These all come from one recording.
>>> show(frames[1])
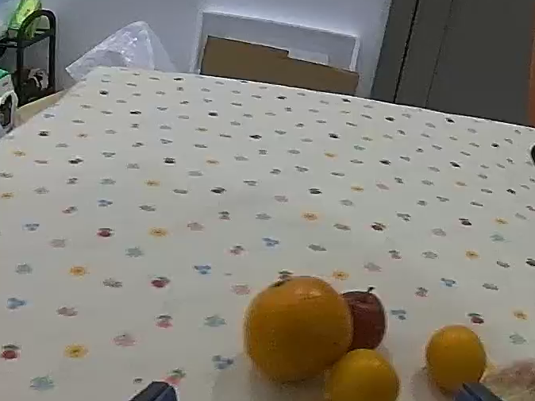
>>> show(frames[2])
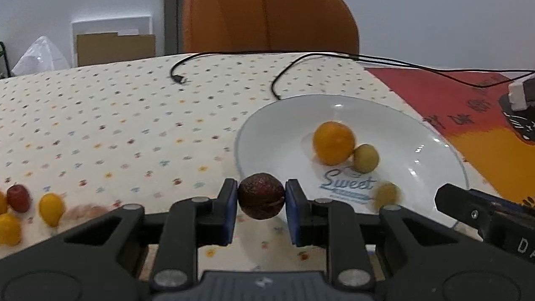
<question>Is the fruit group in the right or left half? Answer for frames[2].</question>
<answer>Left</answer>
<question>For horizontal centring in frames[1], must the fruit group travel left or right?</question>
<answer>Left</answer>
